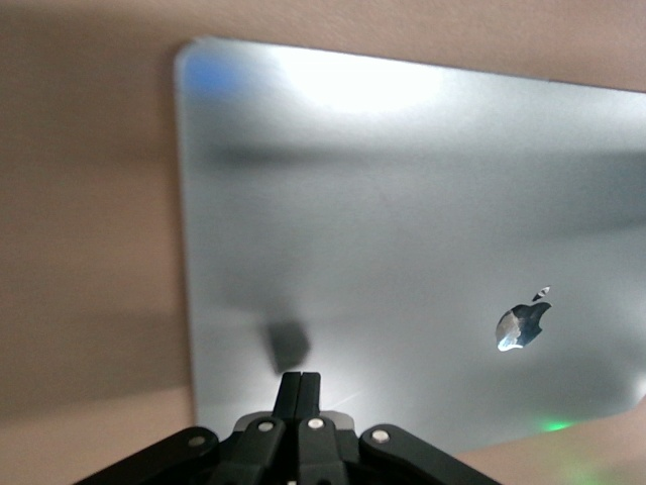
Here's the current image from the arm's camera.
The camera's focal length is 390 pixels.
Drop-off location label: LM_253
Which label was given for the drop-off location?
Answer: LM_253
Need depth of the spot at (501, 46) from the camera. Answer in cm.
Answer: 13.1
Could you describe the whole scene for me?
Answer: A closed silver laptop with a shiny apple-shaped logo lies at a slight tilt on a plain tan surface. A black gripper with visible screws reaches in from the bottom edge, and its dark reflection shows on the metal. There is a bright glare along the top of the laptop and a small green glow near its lower right edge.
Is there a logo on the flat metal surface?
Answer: Yes, an apple-shaped one.
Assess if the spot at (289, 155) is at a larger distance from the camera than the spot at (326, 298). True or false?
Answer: false
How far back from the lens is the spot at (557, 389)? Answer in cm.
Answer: 24.7
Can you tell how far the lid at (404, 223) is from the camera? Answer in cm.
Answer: 15.0
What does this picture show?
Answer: A black gripper is positioned over a silver laptop resting on a tan surface.
